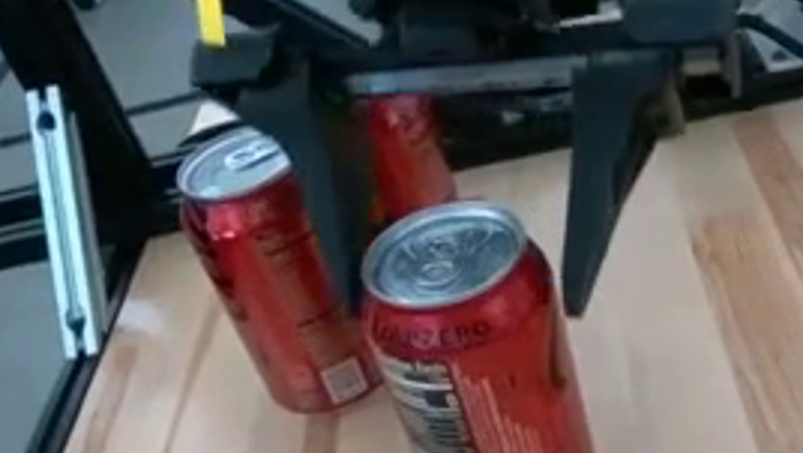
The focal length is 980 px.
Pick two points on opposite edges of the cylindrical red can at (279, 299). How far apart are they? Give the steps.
Physical size: about 12.8 cm
Edges: (213, 138), (325, 410)
Size in pixels = sqrt((325 - 213)^2 + (410 - 138)^2) = 294 px
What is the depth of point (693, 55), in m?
0.305
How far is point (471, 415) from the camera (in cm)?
31.6
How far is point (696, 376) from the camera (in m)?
0.424
